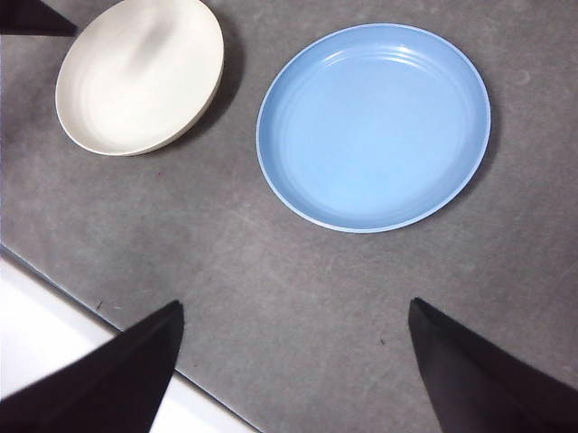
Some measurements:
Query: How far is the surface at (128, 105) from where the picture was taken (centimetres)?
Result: It's 45.0cm away.
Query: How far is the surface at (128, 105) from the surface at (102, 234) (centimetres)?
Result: It's about 14.4cm.
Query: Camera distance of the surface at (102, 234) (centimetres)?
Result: Close to 41.7cm.
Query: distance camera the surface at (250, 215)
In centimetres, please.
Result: I'd estimate 38.5cm.
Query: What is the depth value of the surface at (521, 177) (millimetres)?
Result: It's 336mm away.
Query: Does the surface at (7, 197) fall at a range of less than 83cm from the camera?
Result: yes
